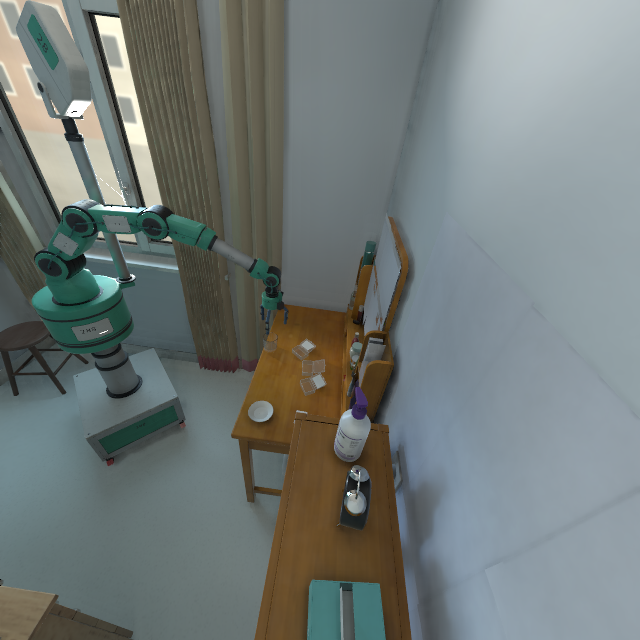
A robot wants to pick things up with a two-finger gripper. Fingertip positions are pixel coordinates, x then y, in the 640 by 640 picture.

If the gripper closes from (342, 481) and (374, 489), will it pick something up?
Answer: Yes

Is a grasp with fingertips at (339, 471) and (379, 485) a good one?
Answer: Yes

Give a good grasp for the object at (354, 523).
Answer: [[339, 481], [377, 496]]

